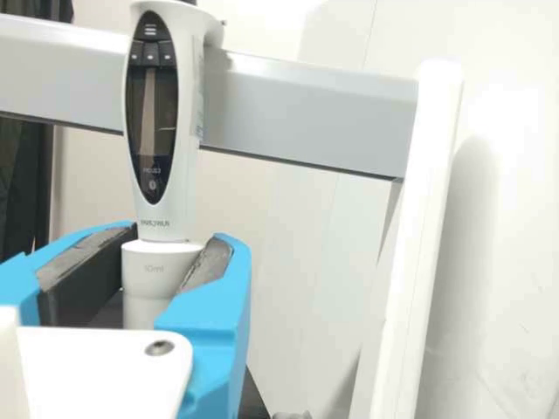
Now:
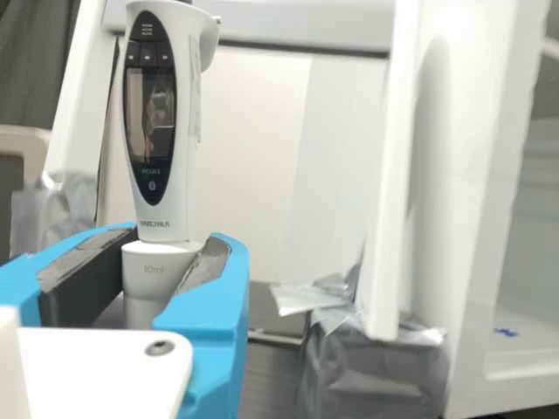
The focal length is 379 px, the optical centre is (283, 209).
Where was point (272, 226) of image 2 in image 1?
[249, 236]
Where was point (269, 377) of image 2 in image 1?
out of view
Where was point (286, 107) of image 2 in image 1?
hidden
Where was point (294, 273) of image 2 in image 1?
[260, 353]
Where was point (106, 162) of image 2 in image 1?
[62, 151]
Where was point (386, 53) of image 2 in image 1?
[393, 180]
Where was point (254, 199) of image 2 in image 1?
[230, 205]
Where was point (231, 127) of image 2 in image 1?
hidden
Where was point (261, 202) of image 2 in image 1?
[238, 209]
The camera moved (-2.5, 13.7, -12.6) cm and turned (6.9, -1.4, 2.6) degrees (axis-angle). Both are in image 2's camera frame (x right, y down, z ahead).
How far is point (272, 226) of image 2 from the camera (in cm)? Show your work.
In image 1: (249, 236)
Lens distortion: small
Without the rotation = (249, 236) rotated by (-6.9, 1.4, -2.6) degrees = (260, 284)
Shift in y = 284 - 226 = 58 px
Pixels from centre = 284 - 209 = 75 px
Depth = (focal length * move down - pixels from centre * move ahead) / shift = (379 * 13.7 - 75 * (-12.6)) / 58 = (5192.3 - (-945)) / 58 = 6137.3 / 58 = 105.8 cm
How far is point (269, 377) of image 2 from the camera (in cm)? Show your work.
In image 1: out of view, so can't triangulate
Depth ≈ 43.4 cm
